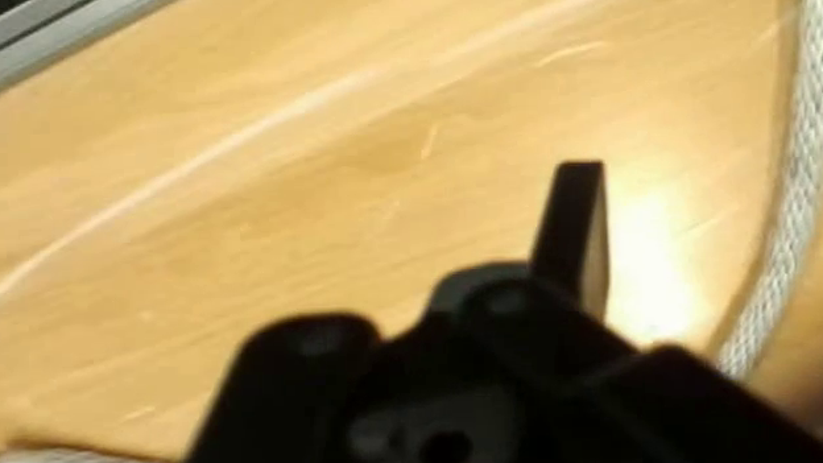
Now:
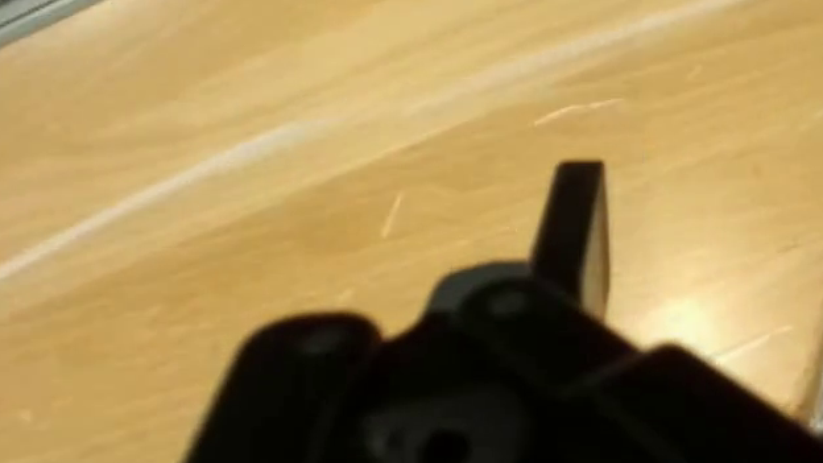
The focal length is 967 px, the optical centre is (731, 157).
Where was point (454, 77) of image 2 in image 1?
[472, 33]
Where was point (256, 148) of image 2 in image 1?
[319, 97]
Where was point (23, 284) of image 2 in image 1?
[139, 213]
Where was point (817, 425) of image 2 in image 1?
[766, 277]
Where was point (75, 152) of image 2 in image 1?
[176, 109]
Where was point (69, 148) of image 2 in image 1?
[171, 107]
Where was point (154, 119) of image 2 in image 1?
[238, 80]
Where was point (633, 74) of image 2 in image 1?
[610, 22]
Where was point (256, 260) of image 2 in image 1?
[323, 182]
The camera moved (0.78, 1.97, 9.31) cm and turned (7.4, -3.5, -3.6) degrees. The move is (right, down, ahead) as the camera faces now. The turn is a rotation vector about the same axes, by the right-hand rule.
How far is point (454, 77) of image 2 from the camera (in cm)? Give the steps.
Match in image 1: (472, 33)
Lens distortion: small
With the camera's turn undone = (472, 33) rotated by (-7.4, 3.5, 3.6) degrees = (541, 146)
Disparity in x = 541 − 454 = 87 px
Pixels from centre = 541 − 731 = -190 px
Depth = (focal length × move right − pixels from centre × move ahead) / disparity = (967 × 0.78 − (-190) × 9.31) / 87 = (754.26 − (-1768.9)) / 87 = 2523.16 / 87 = 29.0 cm
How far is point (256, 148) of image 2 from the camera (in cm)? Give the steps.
Match in image 1: (319, 97)
Lens distortion: small
With the camera's turn undone = (319, 97) rotated by (-7.4, 3.5, 3.6) degrees = (388, 199)
Disparity in x = 388 − 256 = 132 px
Pixels from centre = 388 − 731 = -343 px
Depth = (focal length × move right − pixels from centre × move ahead) / disparity = (967 × 0.78 − (-343) × 9.31) / 132 = (754.26 − (-3193.33)) / 132 = 3947.59 / 132 = 29.9 cm
